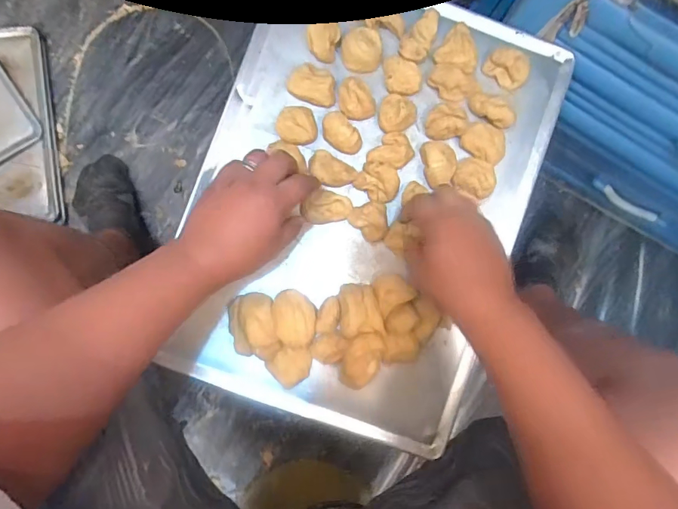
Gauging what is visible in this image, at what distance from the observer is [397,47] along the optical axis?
470 mm

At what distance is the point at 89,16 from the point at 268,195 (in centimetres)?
66.0

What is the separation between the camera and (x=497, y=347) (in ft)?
1.068

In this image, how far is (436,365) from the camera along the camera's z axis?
0.467m

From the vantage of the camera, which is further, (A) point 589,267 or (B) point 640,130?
(A) point 589,267

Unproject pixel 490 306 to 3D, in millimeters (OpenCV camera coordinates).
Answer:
(114, 39, 337)

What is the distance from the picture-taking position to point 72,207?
75.4 cm

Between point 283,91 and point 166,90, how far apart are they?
41.5 centimetres

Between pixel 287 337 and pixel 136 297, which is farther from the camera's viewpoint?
pixel 287 337

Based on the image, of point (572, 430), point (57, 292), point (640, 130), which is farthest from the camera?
point (640, 130)

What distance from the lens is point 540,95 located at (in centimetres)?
47.9

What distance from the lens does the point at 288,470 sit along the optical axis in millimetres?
744

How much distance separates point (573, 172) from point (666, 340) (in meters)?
0.373

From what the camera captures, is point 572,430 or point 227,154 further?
point 227,154

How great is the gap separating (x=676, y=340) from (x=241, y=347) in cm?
79.9

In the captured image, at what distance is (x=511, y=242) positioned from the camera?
0.473 m

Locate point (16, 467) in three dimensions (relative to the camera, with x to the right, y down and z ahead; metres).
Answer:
(-0.163, 0.107, 0.226)

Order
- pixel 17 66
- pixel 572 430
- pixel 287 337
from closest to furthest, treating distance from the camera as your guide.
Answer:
pixel 572 430, pixel 287 337, pixel 17 66

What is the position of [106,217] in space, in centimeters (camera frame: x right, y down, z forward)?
(-36.2, -5.7, 69.8)

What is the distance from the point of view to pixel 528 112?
0.479 m

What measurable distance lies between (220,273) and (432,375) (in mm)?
249

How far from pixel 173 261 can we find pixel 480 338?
0.237 m

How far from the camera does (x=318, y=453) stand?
2.512 feet
